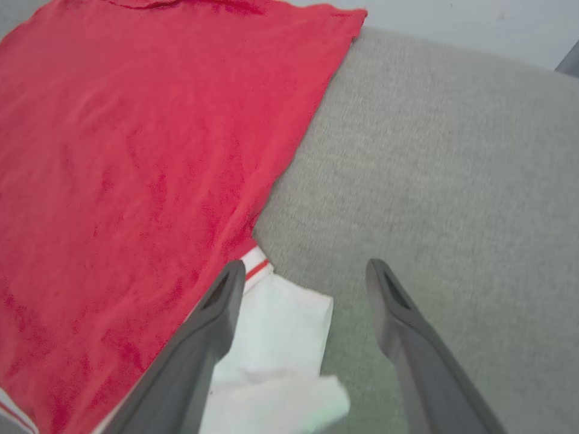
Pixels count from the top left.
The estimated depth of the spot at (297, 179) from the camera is 227 millimeters.
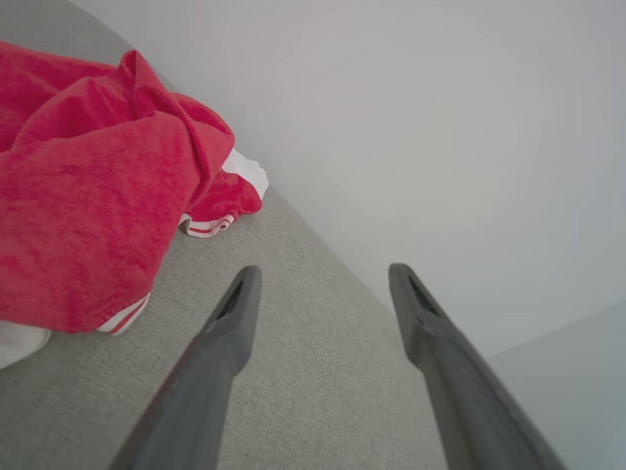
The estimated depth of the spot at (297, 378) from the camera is 259 millimeters.
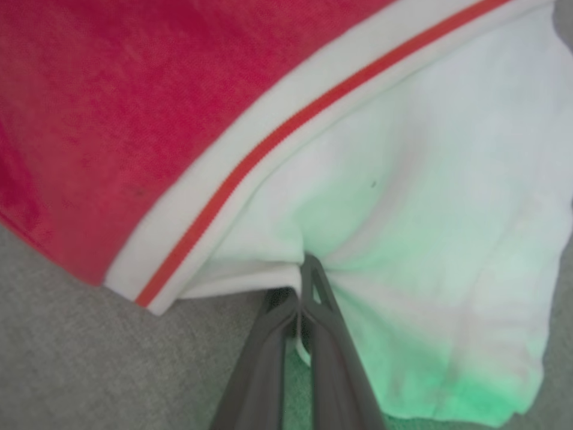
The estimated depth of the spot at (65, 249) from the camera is 93 millimeters.
